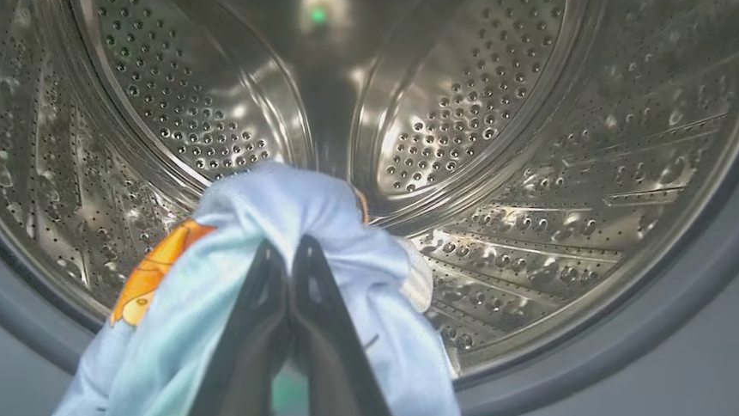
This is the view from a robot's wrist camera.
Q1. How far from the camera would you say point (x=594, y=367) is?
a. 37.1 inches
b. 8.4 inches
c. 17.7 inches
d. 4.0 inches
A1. b. 8.4 inches

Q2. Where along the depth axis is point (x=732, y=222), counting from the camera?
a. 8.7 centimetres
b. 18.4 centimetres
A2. b. 18.4 centimetres

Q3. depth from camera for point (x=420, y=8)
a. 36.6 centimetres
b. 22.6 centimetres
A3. a. 36.6 centimetres

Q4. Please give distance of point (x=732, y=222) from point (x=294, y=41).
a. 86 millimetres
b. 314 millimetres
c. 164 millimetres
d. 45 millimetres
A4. b. 314 millimetres

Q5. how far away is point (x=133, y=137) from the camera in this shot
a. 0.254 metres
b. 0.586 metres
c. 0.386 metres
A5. c. 0.386 metres

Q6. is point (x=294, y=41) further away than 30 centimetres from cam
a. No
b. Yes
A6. b. Yes

